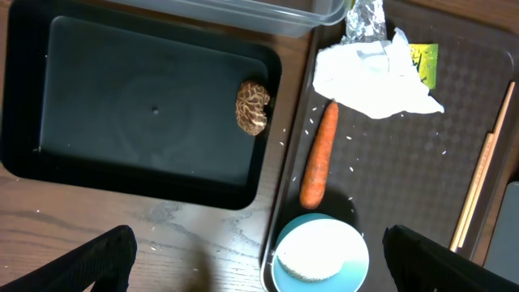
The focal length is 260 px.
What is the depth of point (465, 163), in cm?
36.4
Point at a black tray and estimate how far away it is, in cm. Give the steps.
Pixel: (49, 154)
Edge pixels: (122, 191), (148, 20)
Span in pixels = √((148 − 122)² + (191 − 20)²) = 173 px
Physical span ≈ 19.7 cm
Depth = focal length × physical span ÷ span in pixels = 260 × 19.7 ÷ 173 = 29.6 cm
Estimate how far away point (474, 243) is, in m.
0.37
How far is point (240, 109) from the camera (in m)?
0.30
